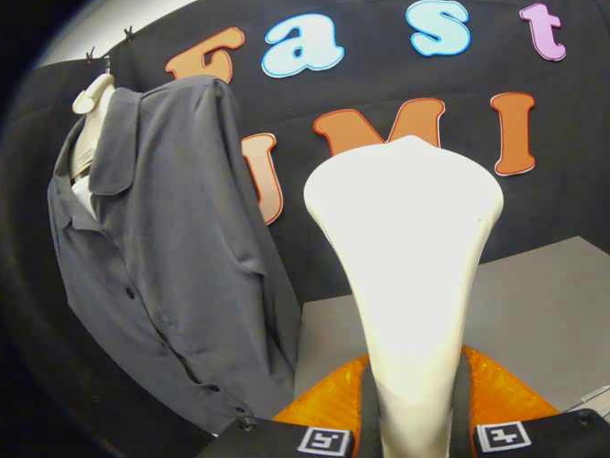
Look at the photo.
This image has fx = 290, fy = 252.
The distance between the lens and the surface at column 598, row 49 is 425 millimeters.
The distance between the lens and the surface at column 316, row 319 is 469 millimeters.
Seen from the camera, the surface at column 488, row 112 lies at a depth of 680 millimeters.
The surface at column 399, row 59 is at a depth of 675 millimeters.
As far as I can tell, the surface at column 504, row 360 is 244 millimeters from the camera.
